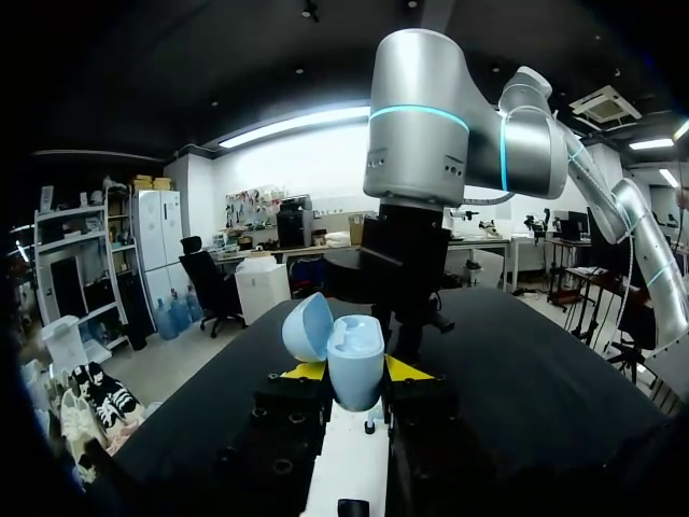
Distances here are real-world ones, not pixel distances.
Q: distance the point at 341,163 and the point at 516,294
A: 2.97 m
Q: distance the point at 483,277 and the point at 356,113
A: 2.65 m
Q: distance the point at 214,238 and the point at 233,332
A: 1.83 m
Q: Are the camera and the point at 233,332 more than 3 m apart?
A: no
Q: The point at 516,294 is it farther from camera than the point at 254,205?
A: no
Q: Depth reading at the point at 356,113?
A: 2.40 m
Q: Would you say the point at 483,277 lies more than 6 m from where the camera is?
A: no
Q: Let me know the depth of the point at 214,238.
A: 3.14 m
